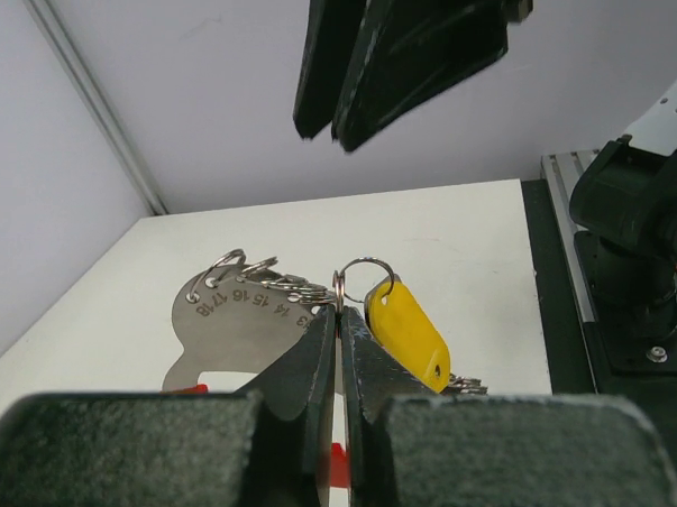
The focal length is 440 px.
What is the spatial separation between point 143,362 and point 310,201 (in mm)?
358

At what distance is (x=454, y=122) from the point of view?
0.664 m

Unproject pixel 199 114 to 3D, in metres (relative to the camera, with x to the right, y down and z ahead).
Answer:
(-0.237, -0.236, 0.758)

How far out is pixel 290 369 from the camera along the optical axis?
0.090 meters

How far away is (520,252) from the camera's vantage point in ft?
1.677

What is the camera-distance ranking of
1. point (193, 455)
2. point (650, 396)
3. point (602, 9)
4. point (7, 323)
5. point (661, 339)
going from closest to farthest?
point (193, 455) → point (650, 396) → point (661, 339) → point (602, 9) → point (7, 323)

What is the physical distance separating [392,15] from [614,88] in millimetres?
588

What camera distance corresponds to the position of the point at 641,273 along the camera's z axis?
1.202ft

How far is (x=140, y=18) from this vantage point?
26.88 inches

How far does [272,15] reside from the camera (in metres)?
0.635

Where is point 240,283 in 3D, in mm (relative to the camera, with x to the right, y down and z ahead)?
(-30, 9, 137)

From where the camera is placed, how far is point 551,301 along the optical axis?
44.4 centimetres

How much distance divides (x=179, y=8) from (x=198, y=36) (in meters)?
0.044

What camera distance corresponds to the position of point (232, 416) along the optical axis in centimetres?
3.3

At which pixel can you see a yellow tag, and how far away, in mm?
(408, 334), 147 mm

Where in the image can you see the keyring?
(363, 258)

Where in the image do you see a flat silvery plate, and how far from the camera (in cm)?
[234,332], 14.4 cm

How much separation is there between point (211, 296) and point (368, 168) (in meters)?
0.631

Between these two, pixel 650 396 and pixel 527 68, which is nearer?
pixel 650 396

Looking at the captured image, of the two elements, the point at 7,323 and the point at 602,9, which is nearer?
the point at 602,9
